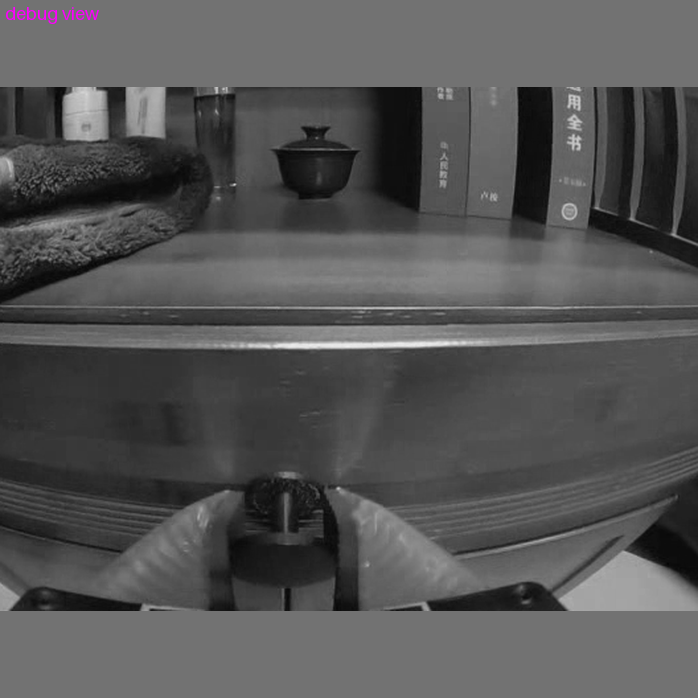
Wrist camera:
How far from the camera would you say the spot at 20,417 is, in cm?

11.3 centimetres

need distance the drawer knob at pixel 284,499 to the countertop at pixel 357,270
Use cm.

9.8 centimetres

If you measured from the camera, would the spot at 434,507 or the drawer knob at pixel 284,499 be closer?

the drawer knob at pixel 284,499

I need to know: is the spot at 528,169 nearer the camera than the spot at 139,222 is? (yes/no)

no

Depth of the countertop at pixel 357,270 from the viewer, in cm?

16.3 centimetres

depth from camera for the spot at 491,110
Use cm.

26.0 centimetres

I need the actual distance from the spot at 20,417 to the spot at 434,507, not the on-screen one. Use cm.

14.9 centimetres

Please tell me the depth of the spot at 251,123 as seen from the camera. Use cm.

38.4 centimetres

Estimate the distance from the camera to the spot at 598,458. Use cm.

14.9 centimetres

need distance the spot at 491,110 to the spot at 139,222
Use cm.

25.9 centimetres

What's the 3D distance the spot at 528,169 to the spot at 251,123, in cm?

28.0 centimetres

